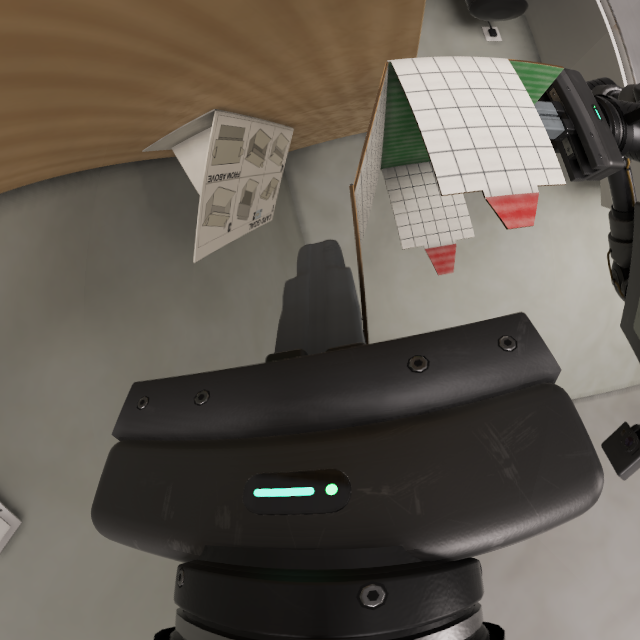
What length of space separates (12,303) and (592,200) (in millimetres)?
2096

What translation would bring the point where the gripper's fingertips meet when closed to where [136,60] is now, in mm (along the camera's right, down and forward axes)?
(-176, -216, 21)

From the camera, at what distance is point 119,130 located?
0.32m

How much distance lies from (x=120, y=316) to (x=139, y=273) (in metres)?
0.11

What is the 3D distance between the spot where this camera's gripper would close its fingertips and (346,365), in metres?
0.10

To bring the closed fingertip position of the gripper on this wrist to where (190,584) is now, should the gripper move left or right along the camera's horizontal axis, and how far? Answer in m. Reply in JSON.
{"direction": "left", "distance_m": 0.021}

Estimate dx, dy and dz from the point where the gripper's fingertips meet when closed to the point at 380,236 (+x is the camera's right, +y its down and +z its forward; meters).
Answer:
(0.299, -0.384, 1.287)

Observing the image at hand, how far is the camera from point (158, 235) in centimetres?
62.0

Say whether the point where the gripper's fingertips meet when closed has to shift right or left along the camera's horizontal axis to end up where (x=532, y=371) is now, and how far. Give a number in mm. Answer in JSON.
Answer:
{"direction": "right", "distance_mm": 41}

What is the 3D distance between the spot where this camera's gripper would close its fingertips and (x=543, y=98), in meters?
0.29

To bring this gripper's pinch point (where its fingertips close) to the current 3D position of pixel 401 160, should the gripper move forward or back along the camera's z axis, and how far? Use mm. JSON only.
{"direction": "forward", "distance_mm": 112}

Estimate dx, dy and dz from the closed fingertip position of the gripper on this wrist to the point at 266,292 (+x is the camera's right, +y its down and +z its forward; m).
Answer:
(-0.202, -0.072, 0.962)

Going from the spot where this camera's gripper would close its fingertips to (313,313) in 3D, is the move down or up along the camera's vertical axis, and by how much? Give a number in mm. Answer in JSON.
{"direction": "down", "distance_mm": 29}

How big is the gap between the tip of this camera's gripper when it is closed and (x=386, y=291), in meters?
1.47

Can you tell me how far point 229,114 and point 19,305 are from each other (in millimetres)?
489

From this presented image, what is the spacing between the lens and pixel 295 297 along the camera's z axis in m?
0.11

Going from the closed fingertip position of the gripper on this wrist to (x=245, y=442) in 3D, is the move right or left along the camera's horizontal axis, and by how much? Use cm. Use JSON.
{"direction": "left", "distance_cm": 1.6}

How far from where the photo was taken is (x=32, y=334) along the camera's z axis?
0.32 m

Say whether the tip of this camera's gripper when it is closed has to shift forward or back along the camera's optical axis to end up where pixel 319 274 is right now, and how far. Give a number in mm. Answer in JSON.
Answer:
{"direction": "back", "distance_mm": 30}

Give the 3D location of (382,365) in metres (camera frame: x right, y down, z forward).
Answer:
(0.013, 0.010, 0.062)
